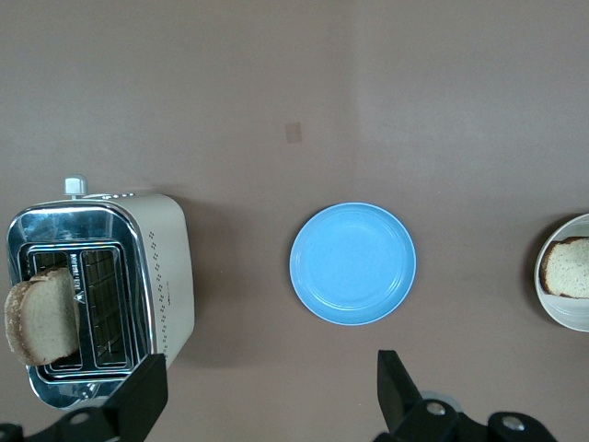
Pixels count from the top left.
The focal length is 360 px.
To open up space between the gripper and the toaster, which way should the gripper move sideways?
Right
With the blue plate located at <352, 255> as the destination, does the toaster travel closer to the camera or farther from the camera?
Farther
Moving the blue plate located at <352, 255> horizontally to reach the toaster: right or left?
Left
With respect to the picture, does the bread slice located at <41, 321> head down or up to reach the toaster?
Up
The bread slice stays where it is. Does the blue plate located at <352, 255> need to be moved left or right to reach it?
Left
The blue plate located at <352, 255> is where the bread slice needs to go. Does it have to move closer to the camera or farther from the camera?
Farther
